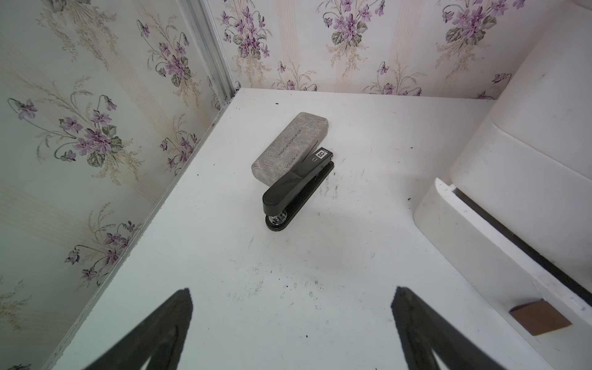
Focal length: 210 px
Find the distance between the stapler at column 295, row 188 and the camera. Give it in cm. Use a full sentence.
The stapler at column 295, row 188 sits 29.2 centimetres from the camera.
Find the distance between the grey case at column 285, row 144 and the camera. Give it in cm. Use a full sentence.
The grey case at column 285, row 144 sits 36.7 centimetres from the camera.
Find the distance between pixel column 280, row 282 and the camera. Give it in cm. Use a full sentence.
Pixel column 280, row 282 sits 27.1 centimetres from the camera.
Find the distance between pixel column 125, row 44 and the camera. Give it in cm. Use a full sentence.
Pixel column 125, row 44 sits 34.7 centimetres from the camera.
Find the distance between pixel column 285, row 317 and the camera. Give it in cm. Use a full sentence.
Pixel column 285, row 317 sits 24.8 centimetres from the camera.
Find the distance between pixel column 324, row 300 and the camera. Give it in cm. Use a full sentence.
Pixel column 324, row 300 sits 25.3 centimetres from the camera.
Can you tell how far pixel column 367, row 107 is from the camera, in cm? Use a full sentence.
The estimated depth of pixel column 367, row 107 from the camera is 43.9 centimetres.
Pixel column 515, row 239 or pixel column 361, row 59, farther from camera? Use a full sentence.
When pixel column 515, row 239 and pixel column 361, row 59 are compared by camera distance, the farther is pixel column 361, row 59.
